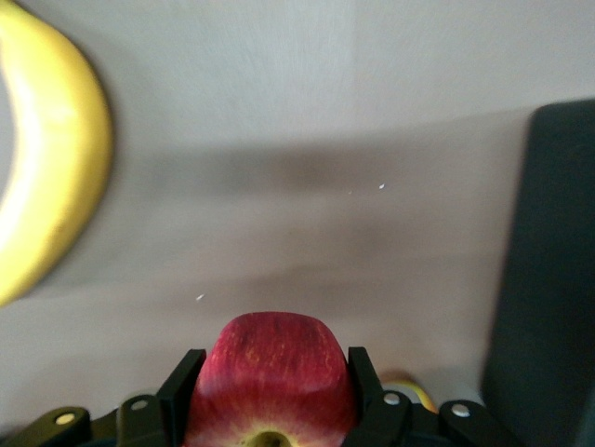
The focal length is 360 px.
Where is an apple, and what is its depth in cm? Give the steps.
Position in the image: (273, 386)
Edge pixels: (197, 379), (350, 379)
Apparent span = 350 - 197 = 153 px
Real span ~ 5.5 cm
Depth = focal length * real span / apparent span = 360 * 5.5 / 153 = 12.9 cm
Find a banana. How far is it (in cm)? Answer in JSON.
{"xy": [59, 174], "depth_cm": 18.6}
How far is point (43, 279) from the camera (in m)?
0.240
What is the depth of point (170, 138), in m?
0.211
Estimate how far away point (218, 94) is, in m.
0.203
